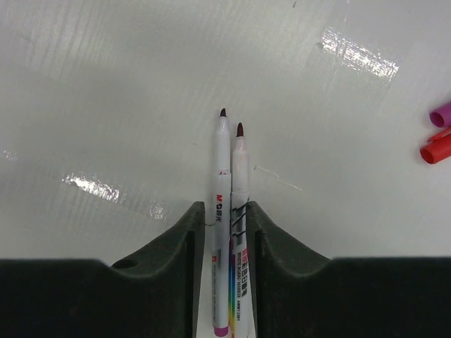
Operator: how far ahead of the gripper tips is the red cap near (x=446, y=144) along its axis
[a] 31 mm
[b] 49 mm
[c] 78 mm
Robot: [a] 31 mm
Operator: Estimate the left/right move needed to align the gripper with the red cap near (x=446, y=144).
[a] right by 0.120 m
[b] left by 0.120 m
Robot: [a] right by 0.120 m
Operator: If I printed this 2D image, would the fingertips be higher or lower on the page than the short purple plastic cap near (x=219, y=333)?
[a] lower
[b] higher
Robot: [b] higher
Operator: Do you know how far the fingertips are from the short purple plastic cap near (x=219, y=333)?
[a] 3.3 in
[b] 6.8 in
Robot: [a] 3.3 in
